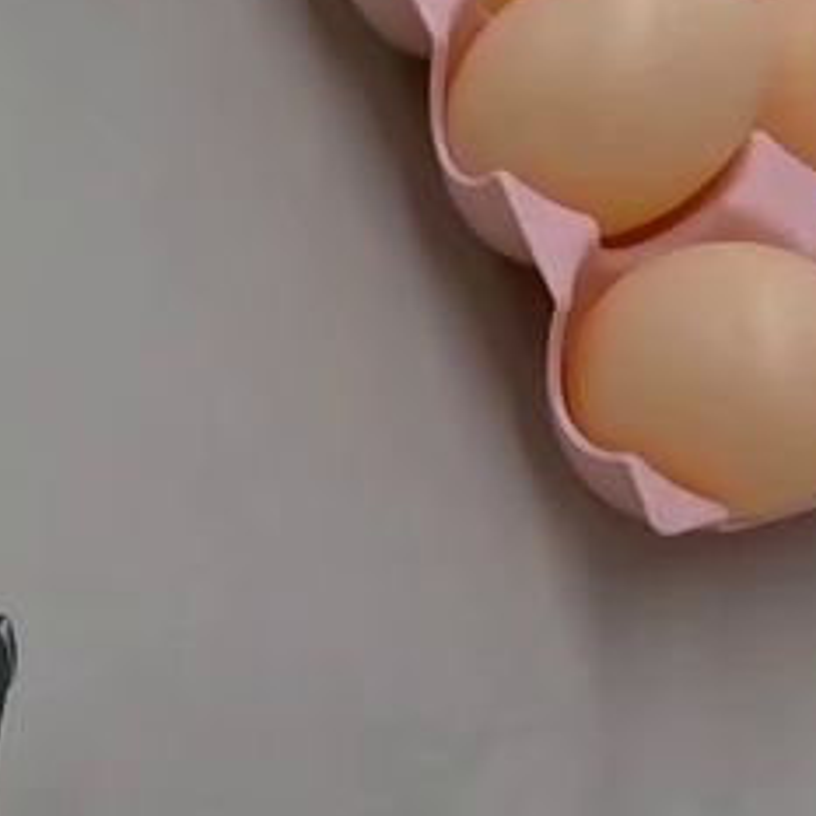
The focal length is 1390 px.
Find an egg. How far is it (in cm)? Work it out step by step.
Position in the image: (726, 365)
Endpoints: (672, 482), (787, 253)
Apparent size = sqrt((787 - 672)^2 + (482 - 253)^2) = 256 px
True size: about 3.5 cm
Depth = focal length * true size / apparent size = 1390 * 3.5 / 256 = 19.0 cm
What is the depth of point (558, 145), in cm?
19.3
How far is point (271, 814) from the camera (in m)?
0.17
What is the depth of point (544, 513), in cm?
20.6
